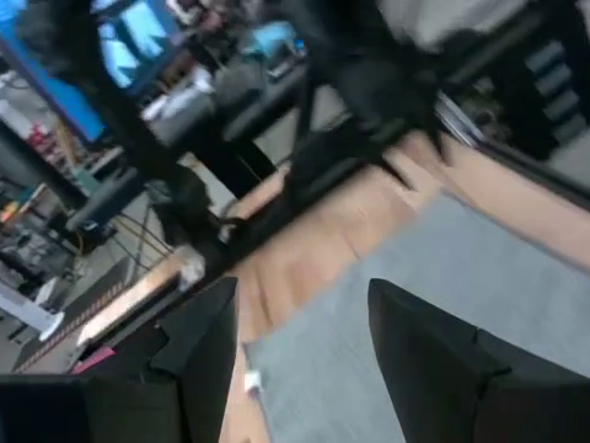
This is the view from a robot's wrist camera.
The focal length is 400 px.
The spot at (577, 68) has a depth from the camera of 0.564 metres.
Of the pair the spot at (386, 396) and the spot at (57, 406), the one farther out is the spot at (386, 396).
The Euclidean distance from the spot at (386, 396) to the cloth located at (510, 295) measures 0.128 metres.
The camera is separated from the spot at (58, 80) by 0.436 metres.
Between the spot at (212, 302) and the spot at (58, 80), the distance is 0.467 metres.
Between the spot at (175, 170) and the cloth located at (510, 295), the more distant from the lens is the spot at (175, 170).
